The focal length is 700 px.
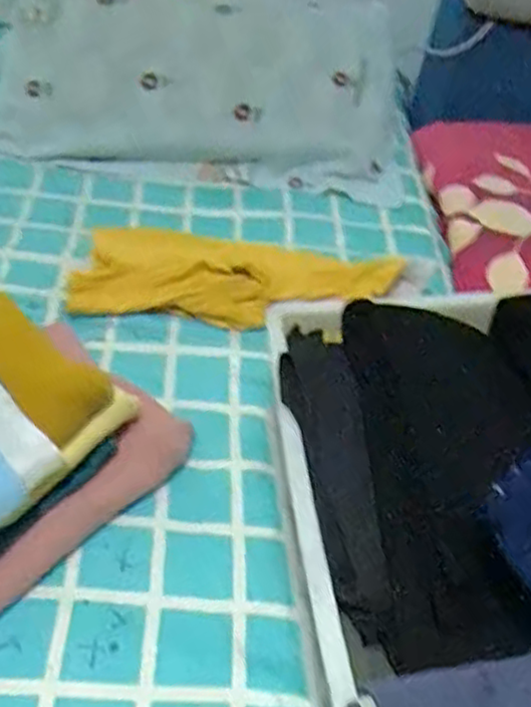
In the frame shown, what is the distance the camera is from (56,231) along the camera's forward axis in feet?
3.27

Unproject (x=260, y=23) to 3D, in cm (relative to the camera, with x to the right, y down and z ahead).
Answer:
(-0.8, -51.4, 109.5)

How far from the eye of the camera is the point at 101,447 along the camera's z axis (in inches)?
26.83

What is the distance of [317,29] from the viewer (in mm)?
1112

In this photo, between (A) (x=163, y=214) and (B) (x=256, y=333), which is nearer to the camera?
(B) (x=256, y=333)

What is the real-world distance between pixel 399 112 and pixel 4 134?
69.3cm

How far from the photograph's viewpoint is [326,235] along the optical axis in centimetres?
103.0

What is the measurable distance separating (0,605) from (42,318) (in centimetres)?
38.3

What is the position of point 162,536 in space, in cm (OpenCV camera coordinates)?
(-10.0, 17.8, 67.9)

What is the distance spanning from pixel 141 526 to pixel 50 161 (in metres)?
0.67

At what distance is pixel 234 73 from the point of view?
3.574 feet

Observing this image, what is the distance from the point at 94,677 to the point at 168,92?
81.8 centimetres

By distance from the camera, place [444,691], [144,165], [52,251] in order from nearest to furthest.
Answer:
[444,691], [52,251], [144,165]

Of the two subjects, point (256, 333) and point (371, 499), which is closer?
point (371, 499)

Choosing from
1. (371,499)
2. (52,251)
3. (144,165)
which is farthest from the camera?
(144,165)

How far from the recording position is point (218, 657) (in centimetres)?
59.5

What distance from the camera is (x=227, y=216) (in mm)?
1080

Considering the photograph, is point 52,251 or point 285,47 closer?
point 52,251

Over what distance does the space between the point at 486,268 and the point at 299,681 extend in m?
0.61

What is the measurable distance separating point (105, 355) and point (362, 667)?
1.599 ft

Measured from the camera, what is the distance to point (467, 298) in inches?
28.47

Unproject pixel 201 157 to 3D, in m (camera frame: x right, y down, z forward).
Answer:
(-0.101, -0.309, 1.106)

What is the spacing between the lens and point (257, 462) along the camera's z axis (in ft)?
2.48
